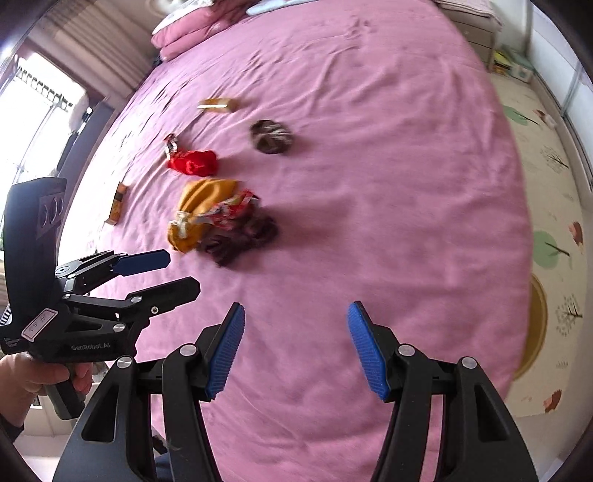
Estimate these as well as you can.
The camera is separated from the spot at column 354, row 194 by 27.3 centimetres.
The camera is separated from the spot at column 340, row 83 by 33.5 centimetres.
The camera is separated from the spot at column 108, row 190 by 61.4 centimetres.
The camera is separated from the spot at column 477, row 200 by 21.4 centimetres.
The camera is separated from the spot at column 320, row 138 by 31.5 centimetres.
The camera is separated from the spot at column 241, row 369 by 25.9 centimetres.
